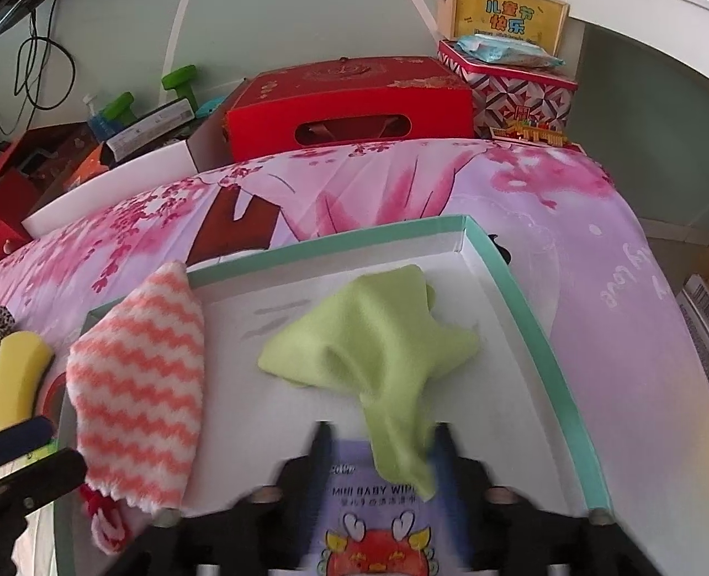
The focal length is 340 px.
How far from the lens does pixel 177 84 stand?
0.507 m

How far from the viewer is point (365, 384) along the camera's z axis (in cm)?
13.7

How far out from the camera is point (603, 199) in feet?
0.851

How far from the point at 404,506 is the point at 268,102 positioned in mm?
460

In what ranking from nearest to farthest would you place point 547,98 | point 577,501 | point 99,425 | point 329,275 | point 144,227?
point 577,501
point 99,425
point 329,275
point 144,227
point 547,98

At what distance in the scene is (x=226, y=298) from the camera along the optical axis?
8.81 inches

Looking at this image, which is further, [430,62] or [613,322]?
[430,62]

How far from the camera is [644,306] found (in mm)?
184

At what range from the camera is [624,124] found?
0.602m

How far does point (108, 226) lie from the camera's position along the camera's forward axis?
337mm

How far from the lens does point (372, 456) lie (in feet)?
0.444

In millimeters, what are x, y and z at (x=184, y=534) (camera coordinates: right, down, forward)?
(-44, 57, 59)

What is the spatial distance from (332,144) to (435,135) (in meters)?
0.139

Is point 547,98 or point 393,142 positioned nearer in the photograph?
point 393,142

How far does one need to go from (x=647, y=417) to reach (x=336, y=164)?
0.333 m

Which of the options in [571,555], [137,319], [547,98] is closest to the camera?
[571,555]

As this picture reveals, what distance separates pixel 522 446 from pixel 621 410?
0.072 metres

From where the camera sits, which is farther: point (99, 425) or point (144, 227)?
point (144, 227)

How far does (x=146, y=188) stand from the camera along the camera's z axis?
1.299ft

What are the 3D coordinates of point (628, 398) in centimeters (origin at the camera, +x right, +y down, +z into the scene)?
(16.2, 5.9, 14.5)

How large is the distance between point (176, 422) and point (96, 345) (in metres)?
0.067

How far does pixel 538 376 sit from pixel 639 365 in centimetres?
8.8

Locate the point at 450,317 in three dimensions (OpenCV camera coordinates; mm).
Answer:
(56, 17, 194)
